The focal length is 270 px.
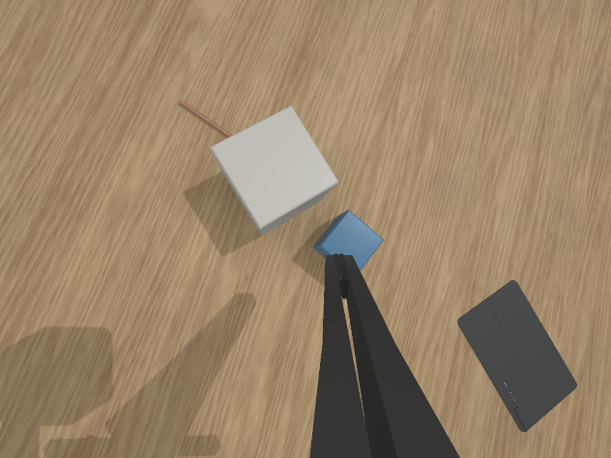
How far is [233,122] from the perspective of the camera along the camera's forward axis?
0.175 meters

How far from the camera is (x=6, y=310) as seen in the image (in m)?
0.147

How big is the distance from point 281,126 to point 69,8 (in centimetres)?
16.3

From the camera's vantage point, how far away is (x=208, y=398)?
15.7 cm

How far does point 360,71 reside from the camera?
7.52 inches

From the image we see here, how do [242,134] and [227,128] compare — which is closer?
[242,134]

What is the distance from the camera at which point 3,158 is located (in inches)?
6.08

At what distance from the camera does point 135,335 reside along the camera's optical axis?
155mm

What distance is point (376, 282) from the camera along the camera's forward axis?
177mm

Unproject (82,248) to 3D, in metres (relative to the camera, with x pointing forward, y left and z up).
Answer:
(0.155, 0.127, -0.011)

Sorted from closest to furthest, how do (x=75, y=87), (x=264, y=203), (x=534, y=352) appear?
(x=264, y=203), (x=75, y=87), (x=534, y=352)

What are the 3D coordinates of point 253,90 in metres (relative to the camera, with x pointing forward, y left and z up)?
(0.179, 0.034, 0.091)

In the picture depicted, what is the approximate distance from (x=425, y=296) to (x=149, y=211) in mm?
183

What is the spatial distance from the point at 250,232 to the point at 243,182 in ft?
0.161

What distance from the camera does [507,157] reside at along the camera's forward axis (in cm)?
20.1

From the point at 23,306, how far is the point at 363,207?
0.203 metres

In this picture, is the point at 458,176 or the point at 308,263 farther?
the point at 458,176
